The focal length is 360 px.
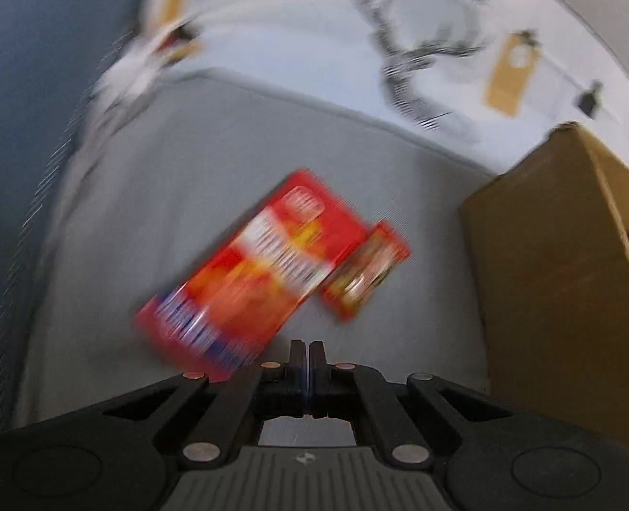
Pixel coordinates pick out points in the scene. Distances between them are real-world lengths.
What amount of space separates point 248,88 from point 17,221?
19.3 centimetres

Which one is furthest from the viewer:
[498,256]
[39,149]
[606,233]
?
[498,256]

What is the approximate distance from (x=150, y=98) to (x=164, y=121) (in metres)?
0.027

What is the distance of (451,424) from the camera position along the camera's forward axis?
0.217 ft

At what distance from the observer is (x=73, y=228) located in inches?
6.47

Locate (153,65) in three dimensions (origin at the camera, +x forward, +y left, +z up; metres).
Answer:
(0.230, 0.126, 0.150)

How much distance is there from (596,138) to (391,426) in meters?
0.265

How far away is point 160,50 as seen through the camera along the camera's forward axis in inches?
9.40

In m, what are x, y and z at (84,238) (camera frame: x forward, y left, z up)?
(0.165, 0.126, 0.010)

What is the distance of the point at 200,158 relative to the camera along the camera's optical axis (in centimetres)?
21.3

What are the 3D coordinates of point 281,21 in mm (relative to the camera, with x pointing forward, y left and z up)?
(300, 32, 235)

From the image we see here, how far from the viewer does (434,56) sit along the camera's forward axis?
35.1cm

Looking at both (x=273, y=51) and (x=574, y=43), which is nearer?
(x=273, y=51)

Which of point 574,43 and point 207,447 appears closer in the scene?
point 207,447

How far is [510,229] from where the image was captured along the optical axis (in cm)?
23.5

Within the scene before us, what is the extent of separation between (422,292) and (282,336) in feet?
0.338

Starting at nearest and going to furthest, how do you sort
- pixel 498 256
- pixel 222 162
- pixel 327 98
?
pixel 222 162
pixel 498 256
pixel 327 98

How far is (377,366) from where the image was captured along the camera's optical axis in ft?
0.649

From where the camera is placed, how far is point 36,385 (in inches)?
4.74

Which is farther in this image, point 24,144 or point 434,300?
point 434,300

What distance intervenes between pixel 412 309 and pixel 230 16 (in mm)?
314

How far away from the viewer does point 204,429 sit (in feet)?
0.214

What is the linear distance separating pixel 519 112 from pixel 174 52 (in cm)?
42.3
